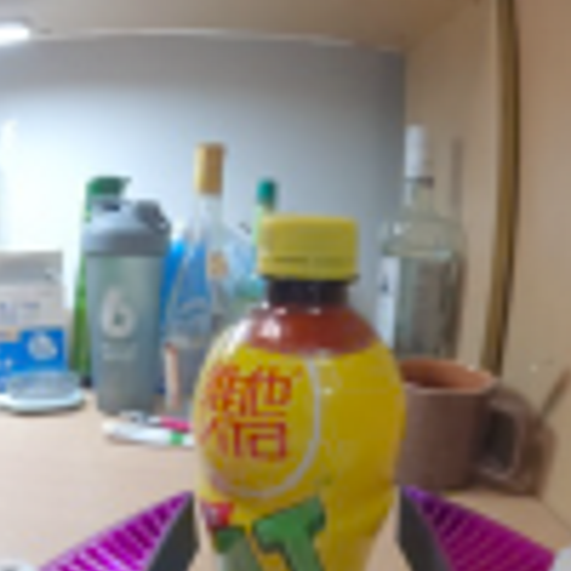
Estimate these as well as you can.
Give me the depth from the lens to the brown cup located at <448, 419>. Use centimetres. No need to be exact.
36 cm or so.
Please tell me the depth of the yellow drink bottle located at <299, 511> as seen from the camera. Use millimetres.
I'd estimate 126 mm.
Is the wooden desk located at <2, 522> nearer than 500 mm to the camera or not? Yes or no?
yes
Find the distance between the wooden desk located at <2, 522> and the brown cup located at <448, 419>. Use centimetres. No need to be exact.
34 cm or so.
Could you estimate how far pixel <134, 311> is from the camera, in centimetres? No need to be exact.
Somewhere near 48 cm.
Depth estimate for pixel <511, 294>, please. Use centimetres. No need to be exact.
It's about 44 cm away.
